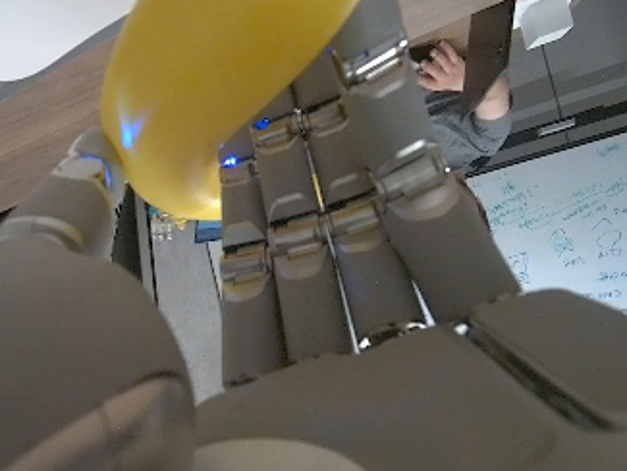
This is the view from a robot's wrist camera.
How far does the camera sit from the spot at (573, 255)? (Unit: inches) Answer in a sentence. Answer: Relative to the camera, the spot at (573, 255) sits at a depth of 76.2 inches.
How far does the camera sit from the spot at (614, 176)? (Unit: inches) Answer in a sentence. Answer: Relative to the camera, the spot at (614, 176) sits at a depth of 75.2 inches.
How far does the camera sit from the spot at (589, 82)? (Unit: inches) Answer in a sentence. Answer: Relative to the camera, the spot at (589, 82) sits at a depth of 80.6 inches.
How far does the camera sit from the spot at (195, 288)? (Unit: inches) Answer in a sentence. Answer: Relative to the camera, the spot at (195, 288) sits at a depth of 85.1 inches.
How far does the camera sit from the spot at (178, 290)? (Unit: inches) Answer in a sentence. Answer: Relative to the camera, the spot at (178, 290) sits at a depth of 78.1 inches.
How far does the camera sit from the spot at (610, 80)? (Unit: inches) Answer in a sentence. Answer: Relative to the camera, the spot at (610, 80) sits at a depth of 80.1 inches.
